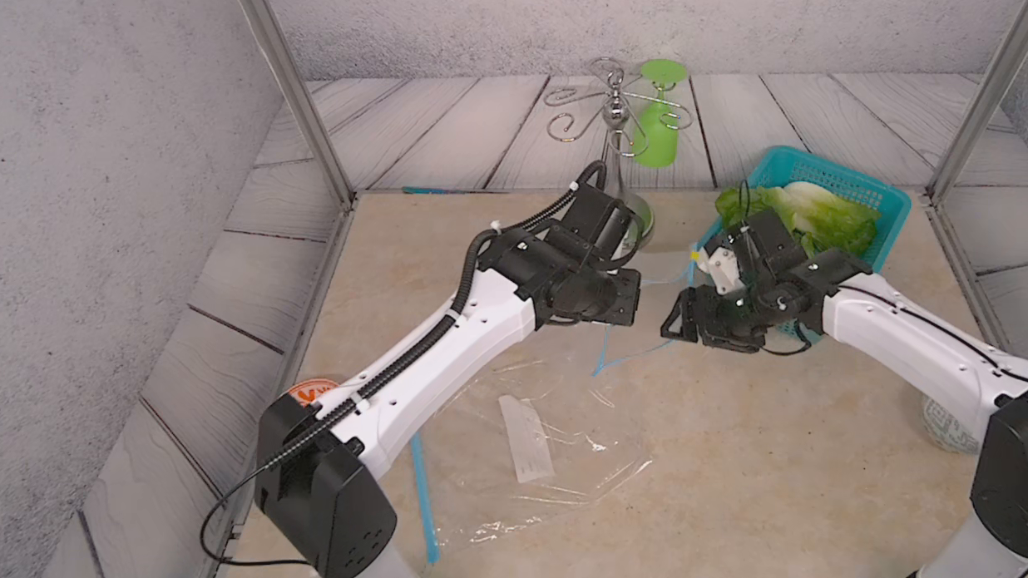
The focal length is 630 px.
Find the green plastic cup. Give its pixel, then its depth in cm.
(655, 132), 108.3 cm
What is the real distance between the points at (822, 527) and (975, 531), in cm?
32.4
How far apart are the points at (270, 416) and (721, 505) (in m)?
0.615
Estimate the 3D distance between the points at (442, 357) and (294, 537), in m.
0.167
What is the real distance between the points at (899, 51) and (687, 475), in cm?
76.3
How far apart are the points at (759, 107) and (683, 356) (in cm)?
46.9
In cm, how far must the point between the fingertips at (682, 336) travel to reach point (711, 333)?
11.0
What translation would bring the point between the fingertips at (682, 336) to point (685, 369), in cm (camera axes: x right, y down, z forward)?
2.0, 7.2, 12.9
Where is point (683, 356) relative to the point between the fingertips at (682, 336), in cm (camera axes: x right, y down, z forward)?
1.9, 5.5, 15.0
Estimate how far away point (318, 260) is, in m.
1.194
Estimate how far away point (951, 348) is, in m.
0.517
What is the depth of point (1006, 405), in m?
0.466
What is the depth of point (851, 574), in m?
0.796
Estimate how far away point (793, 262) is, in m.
0.690
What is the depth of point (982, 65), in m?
1.063
